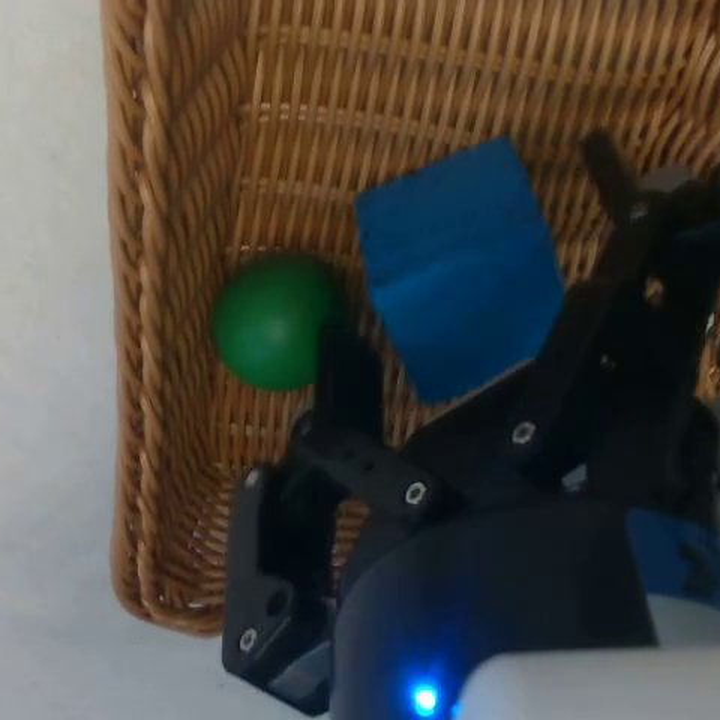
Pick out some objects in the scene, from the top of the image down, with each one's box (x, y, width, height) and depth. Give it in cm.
blue cube: [356, 140, 208, 262], 24.3 cm
green ball: [214, 255, 131, 137], 27.3 cm

